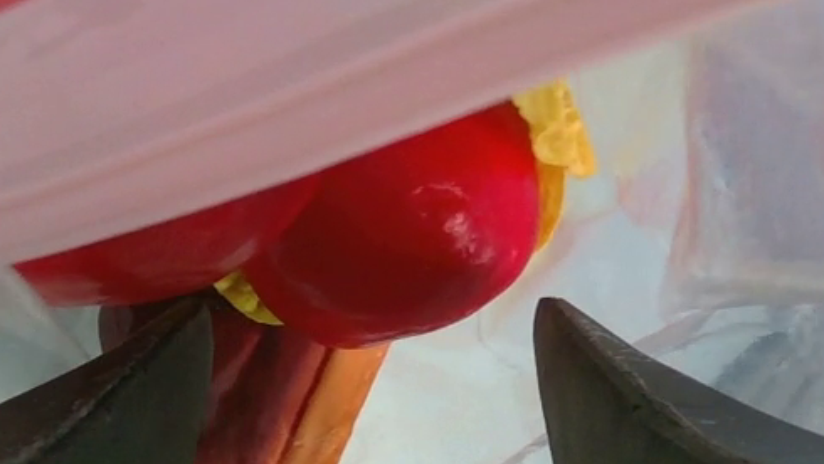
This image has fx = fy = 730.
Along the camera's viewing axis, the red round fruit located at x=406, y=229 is five inches out.
